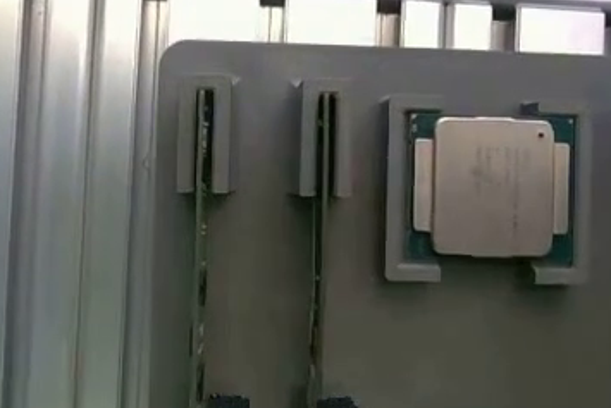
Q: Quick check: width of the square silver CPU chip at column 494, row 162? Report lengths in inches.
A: About 1.5 inches across.
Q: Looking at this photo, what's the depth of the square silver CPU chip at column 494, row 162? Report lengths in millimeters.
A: About 209 millimeters.
